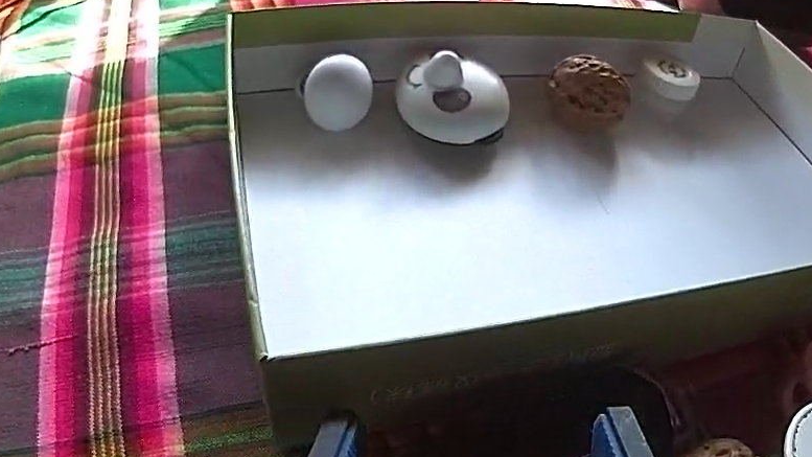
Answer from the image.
- If held right in front of the wrist camera, which would block more of the view, the box at <412, 270> or the walnut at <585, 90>?
- The box.
- A case fits the box at <412, 270> snugly. Would there be room to spare if the walnut were put in it instead?
- Yes.
- Someone directly in front of the camera, looking back at it, wants to face the walnut. Should they turn right or left?
- Left.
- Which half of the frame is the worse place to drop a tool that must not touch the walnut, left or right?
- Right.
